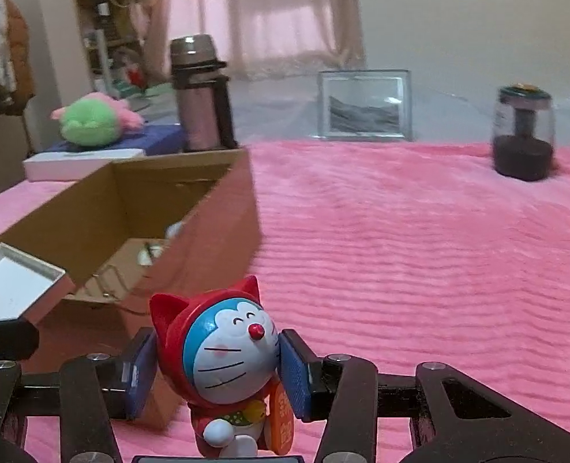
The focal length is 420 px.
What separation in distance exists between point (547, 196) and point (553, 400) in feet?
1.374

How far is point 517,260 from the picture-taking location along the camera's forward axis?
463 mm

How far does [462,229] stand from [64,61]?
2077mm

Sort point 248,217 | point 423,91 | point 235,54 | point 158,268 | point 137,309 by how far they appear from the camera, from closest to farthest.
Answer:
point 137,309
point 158,268
point 248,217
point 423,91
point 235,54

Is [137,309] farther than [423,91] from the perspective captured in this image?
No

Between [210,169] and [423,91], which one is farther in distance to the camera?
[423,91]

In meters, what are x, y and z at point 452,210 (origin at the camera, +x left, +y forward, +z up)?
(-0.245, 0.598, 0.030)

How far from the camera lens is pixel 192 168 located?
558mm

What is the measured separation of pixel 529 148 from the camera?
0.678 metres

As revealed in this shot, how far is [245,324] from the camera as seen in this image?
11.8 centimetres

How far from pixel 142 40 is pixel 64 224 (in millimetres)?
2323

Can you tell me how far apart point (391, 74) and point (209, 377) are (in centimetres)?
96.2

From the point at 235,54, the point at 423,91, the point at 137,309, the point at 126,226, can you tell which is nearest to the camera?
the point at 137,309

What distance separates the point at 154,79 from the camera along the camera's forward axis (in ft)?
8.169

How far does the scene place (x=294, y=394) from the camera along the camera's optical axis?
0.104 metres

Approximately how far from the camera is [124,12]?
2256mm

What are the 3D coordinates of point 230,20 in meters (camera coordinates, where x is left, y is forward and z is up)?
(0.272, 2.210, 1.187)

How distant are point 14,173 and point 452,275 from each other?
1954mm

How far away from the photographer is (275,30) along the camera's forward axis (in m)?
2.196

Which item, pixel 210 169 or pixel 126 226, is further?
pixel 126 226

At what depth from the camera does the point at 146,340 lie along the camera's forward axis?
117 mm

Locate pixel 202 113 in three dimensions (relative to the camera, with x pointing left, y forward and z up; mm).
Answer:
(175, 899, 257)

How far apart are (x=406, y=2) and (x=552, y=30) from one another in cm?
54.8
